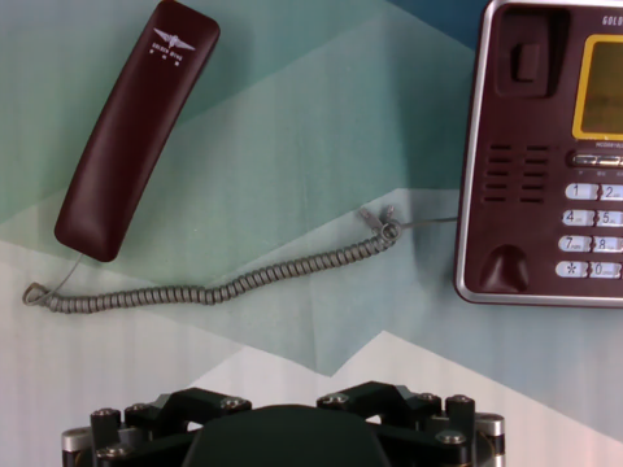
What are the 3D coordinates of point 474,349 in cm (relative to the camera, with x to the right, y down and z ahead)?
(12.5, 9.0, 45.7)

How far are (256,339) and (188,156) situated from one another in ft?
0.49

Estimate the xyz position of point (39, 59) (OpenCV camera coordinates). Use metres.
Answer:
(-0.205, -0.131, 0.437)

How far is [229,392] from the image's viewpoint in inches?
17.64

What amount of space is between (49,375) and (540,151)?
1.292 ft

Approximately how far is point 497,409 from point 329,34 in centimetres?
31.6

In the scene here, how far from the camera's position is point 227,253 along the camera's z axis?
44.7 cm

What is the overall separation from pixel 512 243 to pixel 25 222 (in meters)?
0.36

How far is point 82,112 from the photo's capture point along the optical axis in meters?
0.44

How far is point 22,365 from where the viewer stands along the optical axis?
0.44m

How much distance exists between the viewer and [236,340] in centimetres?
44.8

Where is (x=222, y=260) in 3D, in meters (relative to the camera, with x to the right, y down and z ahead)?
(-0.068, 0.020, 0.446)

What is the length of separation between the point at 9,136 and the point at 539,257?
0.40 metres

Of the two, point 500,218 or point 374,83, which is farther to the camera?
point 374,83

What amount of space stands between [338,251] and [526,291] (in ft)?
0.45

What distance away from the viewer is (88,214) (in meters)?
0.41

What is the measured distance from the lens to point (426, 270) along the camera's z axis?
17.90 inches

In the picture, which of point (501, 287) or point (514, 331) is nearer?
point (501, 287)

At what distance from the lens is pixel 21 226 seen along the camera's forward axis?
43.8 centimetres

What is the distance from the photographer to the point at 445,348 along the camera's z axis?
45.6 cm

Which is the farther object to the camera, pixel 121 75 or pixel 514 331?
pixel 514 331
